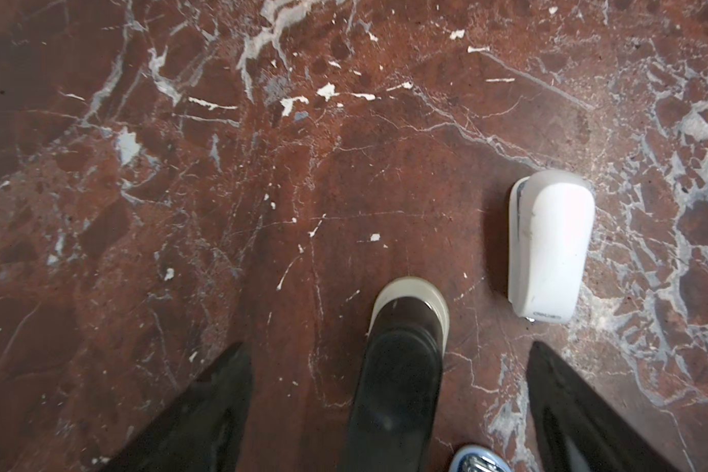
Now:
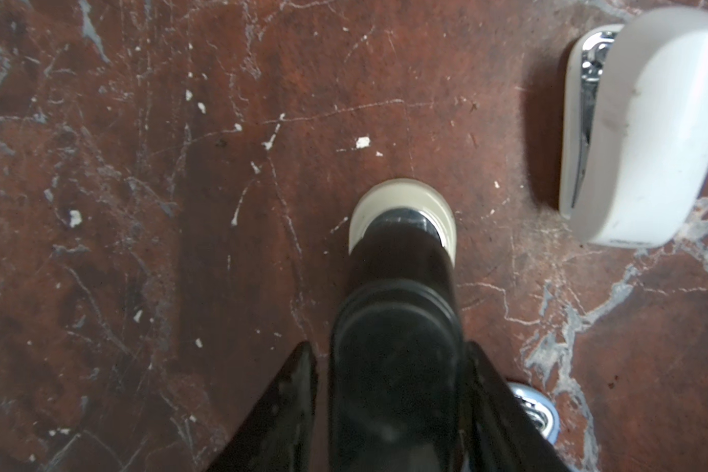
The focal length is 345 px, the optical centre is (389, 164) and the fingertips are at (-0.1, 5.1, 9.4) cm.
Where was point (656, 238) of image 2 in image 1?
[562, 313]
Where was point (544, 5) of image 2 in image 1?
[494, 161]
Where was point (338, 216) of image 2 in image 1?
[352, 289]
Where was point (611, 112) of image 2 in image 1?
[524, 225]
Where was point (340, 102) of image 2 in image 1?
[363, 209]
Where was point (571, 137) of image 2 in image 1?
[513, 245]
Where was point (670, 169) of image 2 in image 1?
[558, 262]
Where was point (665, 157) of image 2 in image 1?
[554, 254]
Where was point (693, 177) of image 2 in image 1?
[572, 268]
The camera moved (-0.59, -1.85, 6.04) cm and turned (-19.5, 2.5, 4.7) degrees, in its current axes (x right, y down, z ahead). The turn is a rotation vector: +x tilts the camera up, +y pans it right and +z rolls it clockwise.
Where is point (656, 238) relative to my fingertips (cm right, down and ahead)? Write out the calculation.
Match in image 1: (562, 313)
Lens distortion: small
Without the rotation = (562, 313) rotated by (19.5, -2.5, -4.7) degrees = (538, 173)
Disparity in x = 538 - 656 = -118 px
Pixels from centre = 538 - 389 = 149 px
Depth = (focal length × move right - pixels from centre × move ahead) / disparity = (345 × (-0.59) - 149 × 6.04) / (-118) = (-203.55 - 899.96) / (-118) = -1103.51 / (-118) = 9.4 cm
Right of the camera = (x - centre x) × depth / focal length = (656 - 389) × 9.4 / 345 = 7.3 cm
Down from the camera = (y - centre y) × depth / focal length = (238 - 164) × 9.4 / 345 = 2.0 cm
From the fingertips = (right, down, depth) - fingertips = (7.3, 2.0, 9.4) - (-0.1, 5.1, 9.4) = (7.4, -3.1, 0.0) cm
Is that point where the fingertips would close? no
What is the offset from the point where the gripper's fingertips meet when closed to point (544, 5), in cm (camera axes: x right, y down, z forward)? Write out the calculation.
Match in image 1: (494, 161)
Lens distortion: small
Without the rotation = (494, 161) rotated by (19.5, -2.5, -4.7) degrees = (479, 31)
Disparity in x = 479 - 544 = -65 px
Pixels from centre = 479 - 389 = 90 px
Depth = (focal length × move right - pixels from centre × move ahead) / disparity = (345 × (-0.59) - 90 × 6.04) / (-65) = (-203.55 - 543.6) / (-65) = -747.15 / (-65) = 11.5 cm
Right of the camera ≈ 5.2 cm
Down from the camera ≈ -5.0 cm
From the fingertips = (right, down, depth) - fingertips = (5.2, -5.0, 11.5) - (-0.1, 5.1, 9.4) = (5.3, -10.1, 2.1) cm
Is that point where the fingertips would close? no
